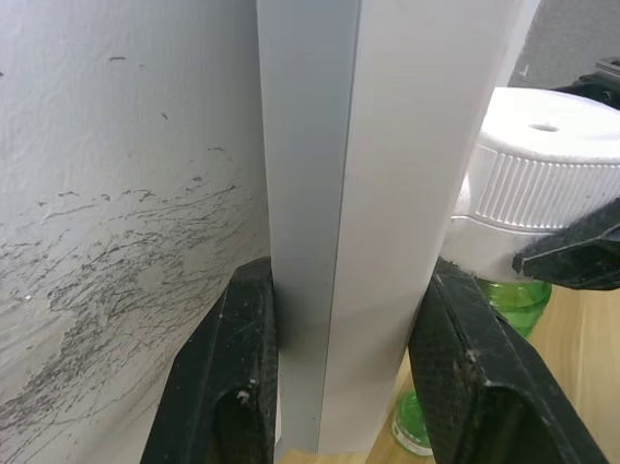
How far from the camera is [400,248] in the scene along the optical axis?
6.7 cm

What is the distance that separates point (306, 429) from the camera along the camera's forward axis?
4.21 inches

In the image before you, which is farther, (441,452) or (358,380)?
(358,380)

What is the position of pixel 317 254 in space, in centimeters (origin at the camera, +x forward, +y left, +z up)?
(6.9, -0.1, -0.4)

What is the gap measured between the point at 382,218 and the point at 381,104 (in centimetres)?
1.7

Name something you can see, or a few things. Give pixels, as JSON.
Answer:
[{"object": "green liquid bottle", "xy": [515, 298]}]

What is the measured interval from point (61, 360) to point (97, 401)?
2.5cm

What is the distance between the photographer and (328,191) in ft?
0.206

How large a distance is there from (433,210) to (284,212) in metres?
0.023

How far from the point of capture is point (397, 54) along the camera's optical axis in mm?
52

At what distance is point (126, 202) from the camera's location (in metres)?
0.102

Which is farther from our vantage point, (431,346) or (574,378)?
(574,378)

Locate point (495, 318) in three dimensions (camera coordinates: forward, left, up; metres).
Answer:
(0.069, -0.030, -0.014)

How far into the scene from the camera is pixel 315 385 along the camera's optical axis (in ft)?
0.303

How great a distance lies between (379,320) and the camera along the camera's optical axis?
77 millimetres

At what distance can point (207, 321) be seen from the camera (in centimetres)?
7.2

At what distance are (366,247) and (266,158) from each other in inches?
0.81

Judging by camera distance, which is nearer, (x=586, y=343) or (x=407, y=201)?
(x=407, y=201)
